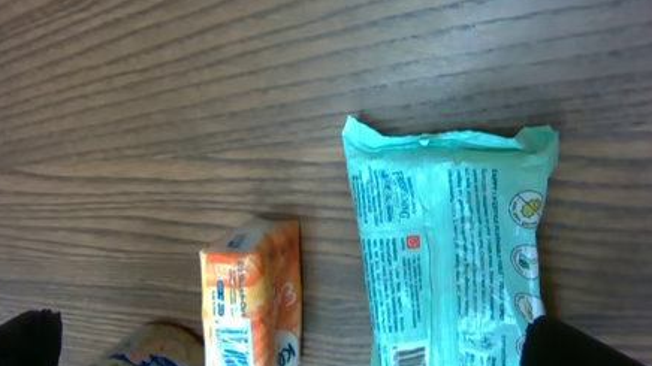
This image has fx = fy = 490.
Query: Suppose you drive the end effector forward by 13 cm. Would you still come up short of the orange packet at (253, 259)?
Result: no
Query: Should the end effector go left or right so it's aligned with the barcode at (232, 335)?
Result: left
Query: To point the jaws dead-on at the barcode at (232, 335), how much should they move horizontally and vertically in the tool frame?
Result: left 2.4 cm, down 7.1 cm
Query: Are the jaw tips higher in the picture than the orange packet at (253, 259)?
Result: no
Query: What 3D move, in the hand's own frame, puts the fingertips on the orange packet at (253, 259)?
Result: left 1.6 cm, down 4.1 cm, forward 8.2 cm
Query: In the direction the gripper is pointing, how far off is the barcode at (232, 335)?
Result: about 7.3 cm
